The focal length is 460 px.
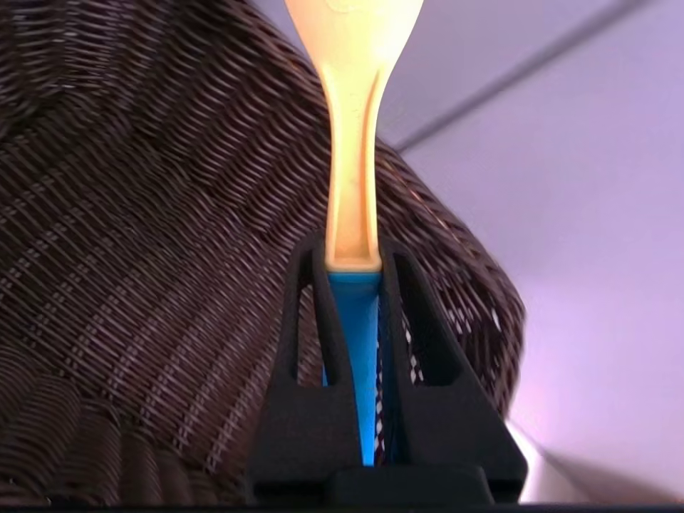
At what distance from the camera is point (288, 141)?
23.0cm

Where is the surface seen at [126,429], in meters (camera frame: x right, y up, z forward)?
(-0.107, -0.085, 0.219)

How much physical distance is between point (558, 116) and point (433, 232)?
0.244 feet

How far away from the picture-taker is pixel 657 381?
29.8 cm

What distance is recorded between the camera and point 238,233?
28.0 cm

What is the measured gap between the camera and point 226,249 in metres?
0.273

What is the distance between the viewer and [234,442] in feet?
0.815

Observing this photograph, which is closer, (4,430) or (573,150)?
(4,430)

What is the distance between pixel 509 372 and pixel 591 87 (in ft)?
0.446

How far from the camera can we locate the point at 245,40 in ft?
0.663

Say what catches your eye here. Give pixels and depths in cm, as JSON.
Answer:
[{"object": "dark brown woven wicker basket", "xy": [74, 250], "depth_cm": 22.6}]

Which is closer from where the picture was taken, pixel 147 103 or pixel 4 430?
pixel 4 430

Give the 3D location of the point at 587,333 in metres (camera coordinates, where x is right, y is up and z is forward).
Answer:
(0.151, -0.047, 0.292)

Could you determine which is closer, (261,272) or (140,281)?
(140,281)

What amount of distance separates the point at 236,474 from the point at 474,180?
0.657ft

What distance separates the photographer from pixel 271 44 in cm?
20.0

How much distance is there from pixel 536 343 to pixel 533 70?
192 mm

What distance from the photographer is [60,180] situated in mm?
230
